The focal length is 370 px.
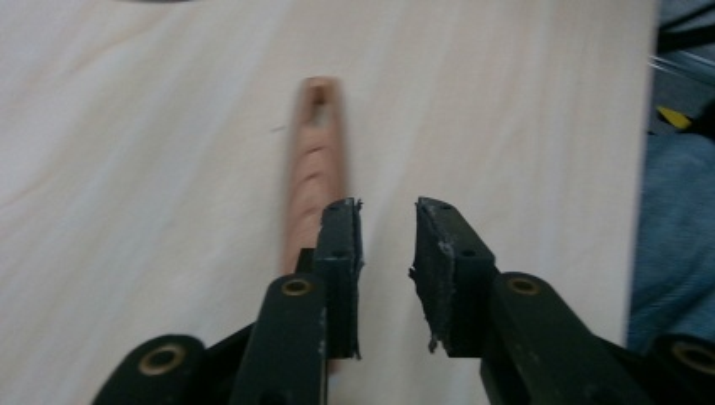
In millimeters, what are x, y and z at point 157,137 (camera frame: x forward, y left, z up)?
(158, 87, 28)

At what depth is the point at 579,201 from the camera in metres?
0.17

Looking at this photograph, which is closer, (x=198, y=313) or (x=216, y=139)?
(x=198, y=313)

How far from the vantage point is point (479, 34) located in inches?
7.57

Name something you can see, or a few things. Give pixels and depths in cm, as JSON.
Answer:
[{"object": "brown wooden handle", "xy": [314, 169], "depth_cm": 14.8}]

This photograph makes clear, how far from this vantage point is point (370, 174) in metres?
0.16

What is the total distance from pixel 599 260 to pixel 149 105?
0.21 m

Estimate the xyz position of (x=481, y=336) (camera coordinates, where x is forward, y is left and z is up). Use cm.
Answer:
(7.4, -2.5, -2.7)

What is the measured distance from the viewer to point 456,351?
75 mm

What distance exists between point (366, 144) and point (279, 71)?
55 mm

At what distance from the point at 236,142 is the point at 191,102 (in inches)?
1.14

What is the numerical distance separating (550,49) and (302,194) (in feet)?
0.51

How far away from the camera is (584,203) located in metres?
0.17

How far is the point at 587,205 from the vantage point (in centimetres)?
16.9

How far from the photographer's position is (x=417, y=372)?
14.0 centimetres

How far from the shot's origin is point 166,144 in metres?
0.16

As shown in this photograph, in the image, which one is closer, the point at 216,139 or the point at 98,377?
the point at 98,377
